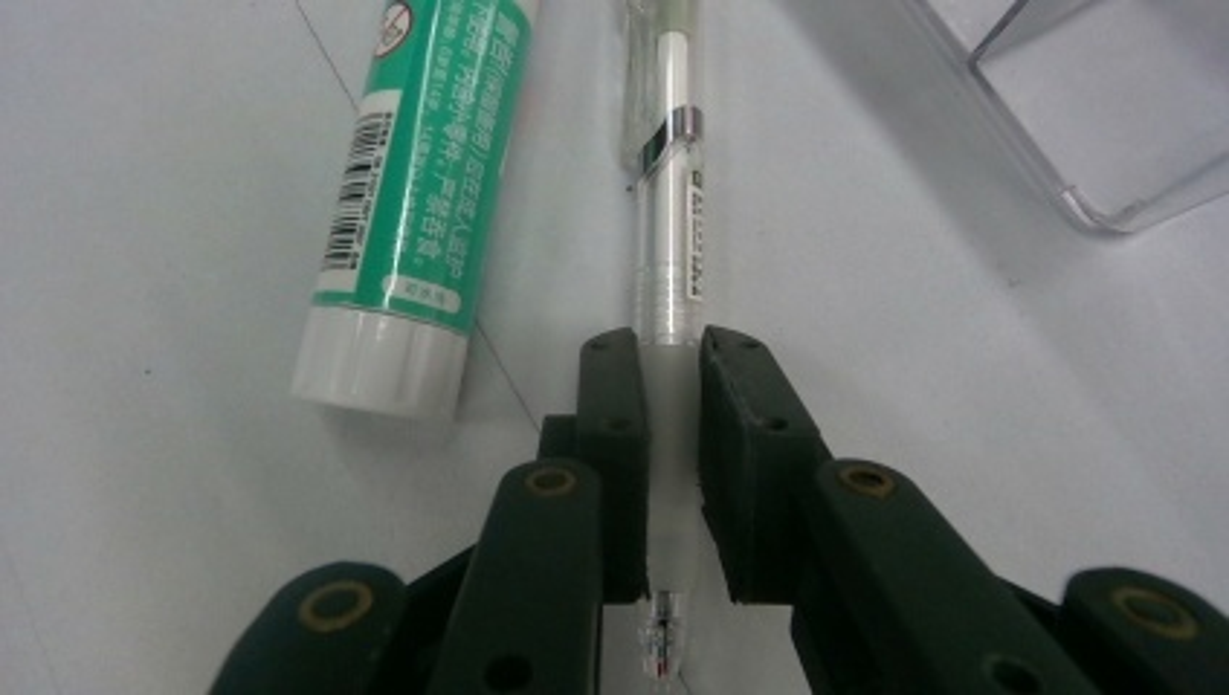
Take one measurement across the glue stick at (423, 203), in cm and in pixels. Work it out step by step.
Real size ≈ 2.3 cm
Edge pixels: (341, 185), (491, 218)
Apparent size = √((491 − 341)² + (218 − 185)²) = 154 px
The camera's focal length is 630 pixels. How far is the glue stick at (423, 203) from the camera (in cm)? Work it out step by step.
Distance from the camera = focal length × real size / apparent size = 630 × 2.3 / 154 = 9.4 cm
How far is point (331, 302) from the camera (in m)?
0.09
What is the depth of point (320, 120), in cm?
12.5
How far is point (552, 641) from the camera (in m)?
0.05
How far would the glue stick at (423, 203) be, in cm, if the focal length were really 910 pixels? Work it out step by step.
Distance from the camera = focal length × real size / apparent size = 910 × 2.3 / 154 = 13.6 cm
